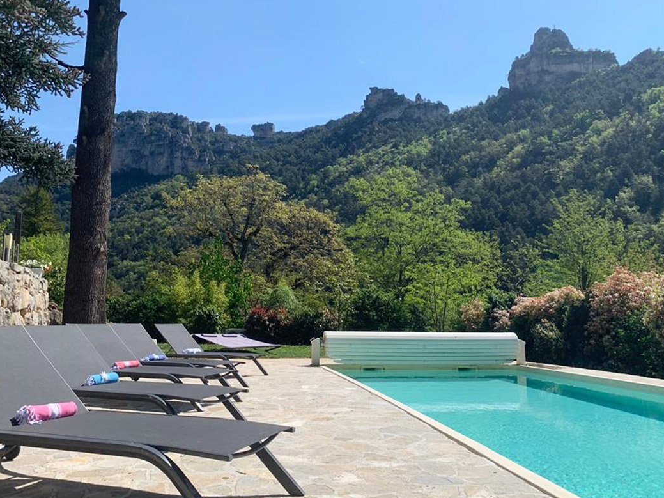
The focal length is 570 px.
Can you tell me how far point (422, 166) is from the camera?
129ft

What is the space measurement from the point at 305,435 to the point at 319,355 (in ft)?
24.8

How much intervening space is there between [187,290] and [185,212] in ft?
22.8

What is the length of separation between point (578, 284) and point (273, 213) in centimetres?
1226

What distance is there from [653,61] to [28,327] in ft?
185

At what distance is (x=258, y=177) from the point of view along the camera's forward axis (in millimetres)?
24887

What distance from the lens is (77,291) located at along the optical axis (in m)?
7.56

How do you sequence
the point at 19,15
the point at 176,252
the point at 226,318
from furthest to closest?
the point at 176,252 → the point at 226,318 → the point at 19,15

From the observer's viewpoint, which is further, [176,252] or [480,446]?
[176,252]

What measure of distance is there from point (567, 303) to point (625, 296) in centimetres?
136

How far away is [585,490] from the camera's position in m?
4.16

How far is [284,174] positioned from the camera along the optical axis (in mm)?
40937

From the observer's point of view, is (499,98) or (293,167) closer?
(293,167)

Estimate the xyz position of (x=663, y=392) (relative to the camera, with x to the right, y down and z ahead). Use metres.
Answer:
(4.65, 2.01, 8.07)

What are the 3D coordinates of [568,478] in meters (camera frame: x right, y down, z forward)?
(1.85, 1.80, 4.50)

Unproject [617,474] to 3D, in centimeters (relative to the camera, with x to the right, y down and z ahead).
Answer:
(230, 181, 462)

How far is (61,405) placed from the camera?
10.7 feet

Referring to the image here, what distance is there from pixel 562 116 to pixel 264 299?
3427 centimetres

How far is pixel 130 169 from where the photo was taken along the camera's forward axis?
4971 cm

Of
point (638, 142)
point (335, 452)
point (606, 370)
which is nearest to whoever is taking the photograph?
point (335, 452)

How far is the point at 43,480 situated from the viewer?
3.37 m

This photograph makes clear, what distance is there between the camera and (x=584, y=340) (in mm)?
12215

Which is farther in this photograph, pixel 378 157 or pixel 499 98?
pixel 499 98
